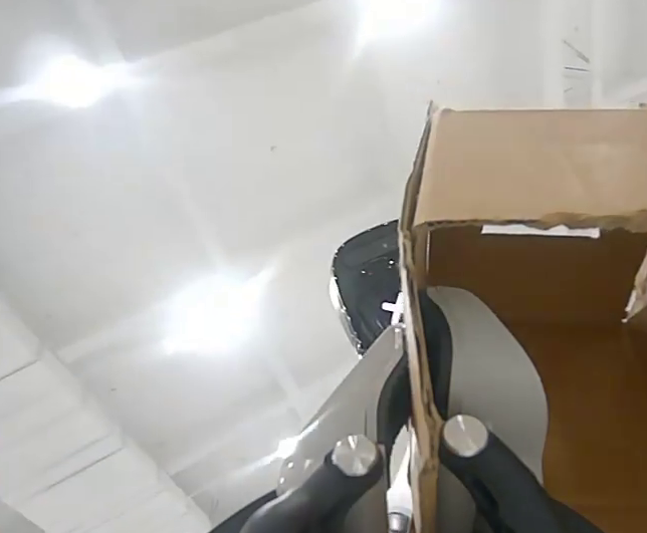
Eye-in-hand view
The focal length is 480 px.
Operator: Range to the surface at (114, 60)? I need it in metres.
Robot: 3.92
Operator: Does the surface at (470, 49) or the surface at (164, 345) sit farther from the camera?
Robot: surface at (164, 345)
Operator: From this vantage point, how far off is the surface at (273, 260)? I need it in metres.
Robot: 4.38
